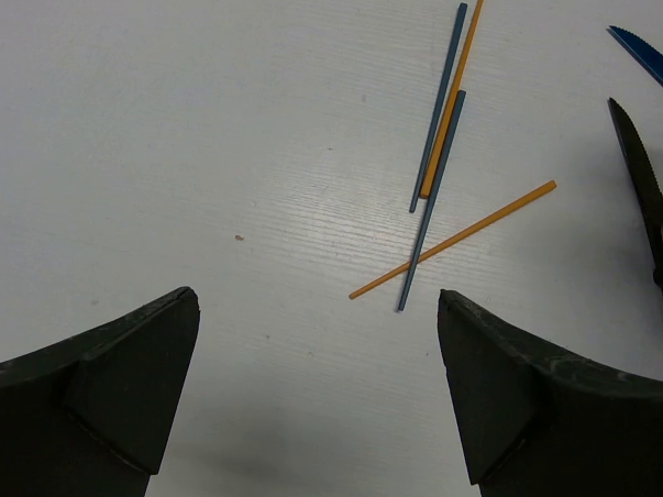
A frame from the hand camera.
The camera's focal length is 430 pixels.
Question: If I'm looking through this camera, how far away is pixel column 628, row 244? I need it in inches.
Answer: About 13.4 inches.

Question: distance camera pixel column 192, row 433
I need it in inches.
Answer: About 12.4 inches.

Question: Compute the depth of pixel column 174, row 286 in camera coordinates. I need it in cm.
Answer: About 33.1 centimeters.

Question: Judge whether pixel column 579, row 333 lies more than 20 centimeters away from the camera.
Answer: Yes.

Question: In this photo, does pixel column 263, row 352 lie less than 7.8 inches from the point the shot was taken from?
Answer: No.

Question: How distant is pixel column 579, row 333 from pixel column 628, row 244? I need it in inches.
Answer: About 3.3 inches.

